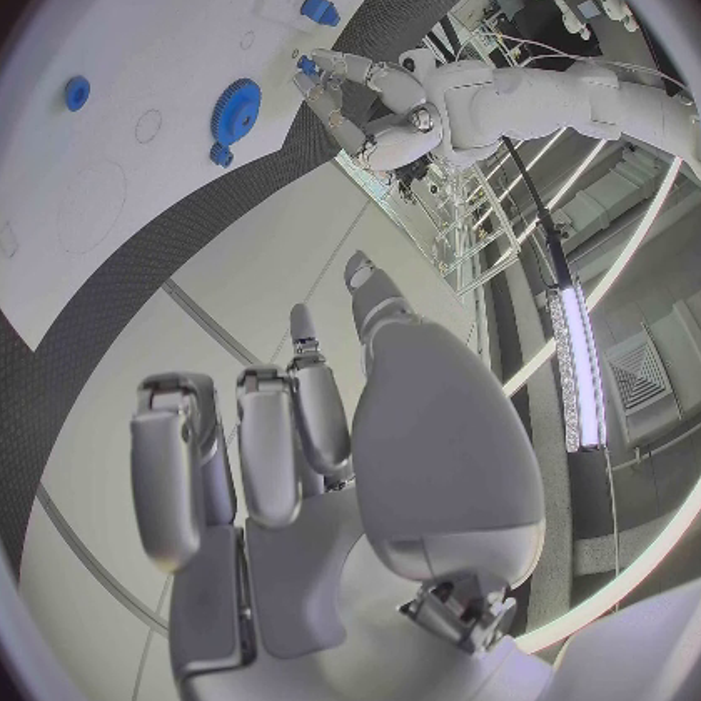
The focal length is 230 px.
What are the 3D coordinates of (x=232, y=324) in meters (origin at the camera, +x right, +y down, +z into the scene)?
(-0.552, -0.097, 0.972)

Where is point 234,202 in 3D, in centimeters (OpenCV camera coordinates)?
(-19.8, -20.0, 32.3)

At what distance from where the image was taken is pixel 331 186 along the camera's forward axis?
976 millimetres

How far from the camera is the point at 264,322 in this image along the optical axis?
101.0 cm

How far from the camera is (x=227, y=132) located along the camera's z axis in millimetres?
171

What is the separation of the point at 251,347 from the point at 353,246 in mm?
617

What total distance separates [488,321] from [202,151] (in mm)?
2587

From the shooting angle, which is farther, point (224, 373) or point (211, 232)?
point (224, 373)

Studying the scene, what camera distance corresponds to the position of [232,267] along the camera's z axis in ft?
3.08

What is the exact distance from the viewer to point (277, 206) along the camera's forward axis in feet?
3.09

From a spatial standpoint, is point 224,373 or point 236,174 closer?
point 236,174

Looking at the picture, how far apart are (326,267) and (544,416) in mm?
1974

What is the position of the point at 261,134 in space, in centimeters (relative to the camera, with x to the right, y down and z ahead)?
(-12.5, -23.8, 24.3)

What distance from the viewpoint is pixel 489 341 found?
2.06 m

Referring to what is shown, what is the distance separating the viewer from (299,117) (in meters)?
0.29

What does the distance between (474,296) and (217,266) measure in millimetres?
2428

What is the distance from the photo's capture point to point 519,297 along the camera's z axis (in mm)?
2012

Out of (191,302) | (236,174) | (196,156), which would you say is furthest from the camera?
(191,302)

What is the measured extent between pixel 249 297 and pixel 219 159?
854 millimetres

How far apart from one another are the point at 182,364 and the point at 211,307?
0.869 feet

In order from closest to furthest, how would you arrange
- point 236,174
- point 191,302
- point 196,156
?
point 196,156, point 236,174, point 191,302

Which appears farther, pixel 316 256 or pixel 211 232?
pixel 316 256

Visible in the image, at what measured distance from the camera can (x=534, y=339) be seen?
5.691 feet
